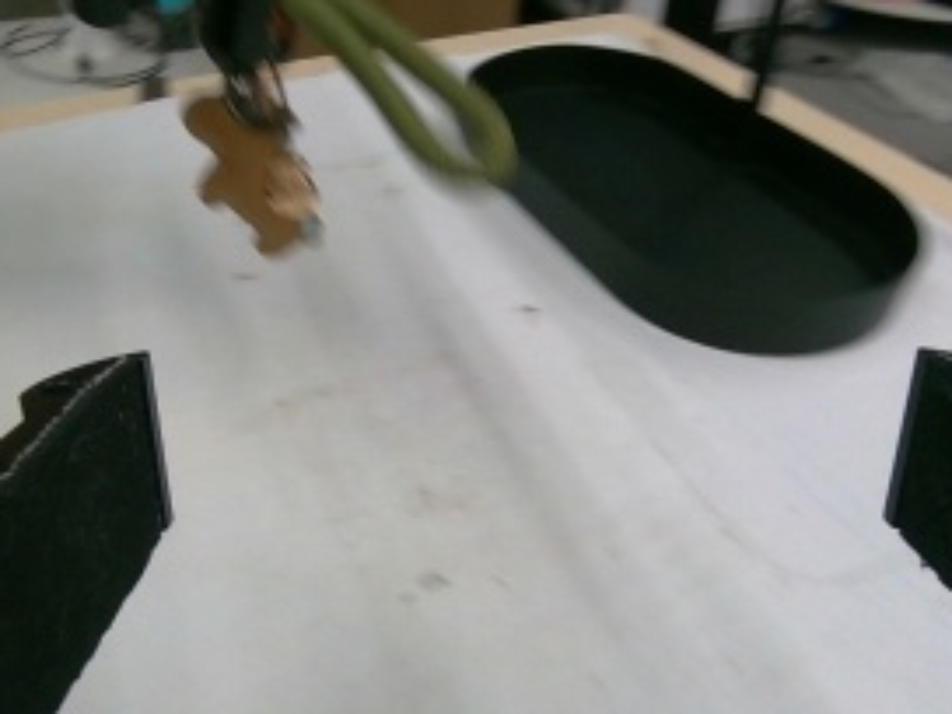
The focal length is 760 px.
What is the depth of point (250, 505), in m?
0.27
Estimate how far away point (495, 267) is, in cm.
37.4
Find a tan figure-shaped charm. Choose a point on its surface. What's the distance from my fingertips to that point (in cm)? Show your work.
Where the fingertips would meet: pixel (504, 393), depth ≈ 11.2 cm
Tan figure-shaped charm: pixel (257, 183), depth ≈ 23.5 cm
Ahead = object depth - fingertip depth = 23.5 - 11.2 = 12.3 cm
Right of the fingertips ≈ -6.6 cm
Down from the fingertips ≈ -5.8 cm
Total distance = √(ahead² + right² + down²) = √(12.3² + (-6.6)² + (-5.8)²) = 15.1 cm
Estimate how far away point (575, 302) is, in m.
0.35
